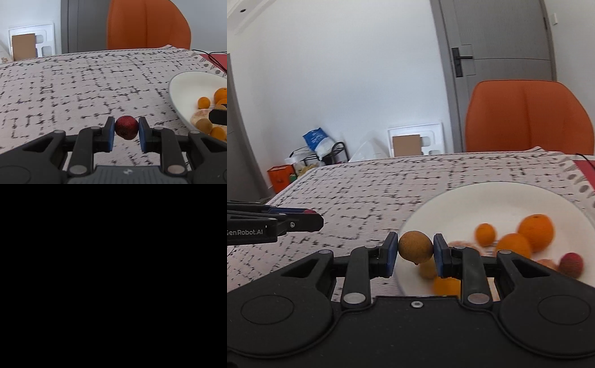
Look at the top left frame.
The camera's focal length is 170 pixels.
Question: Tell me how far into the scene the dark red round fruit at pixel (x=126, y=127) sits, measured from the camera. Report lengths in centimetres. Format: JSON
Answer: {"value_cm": 13.5}

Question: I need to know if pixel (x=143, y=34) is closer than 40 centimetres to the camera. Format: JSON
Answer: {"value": false}

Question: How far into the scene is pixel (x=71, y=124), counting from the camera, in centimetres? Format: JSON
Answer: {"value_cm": 23.7}

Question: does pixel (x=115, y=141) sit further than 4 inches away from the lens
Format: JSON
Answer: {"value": true}

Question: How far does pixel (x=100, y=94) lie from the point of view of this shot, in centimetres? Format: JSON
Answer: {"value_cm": 30.1}

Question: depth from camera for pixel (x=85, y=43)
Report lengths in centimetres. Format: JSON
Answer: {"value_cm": 163.7}

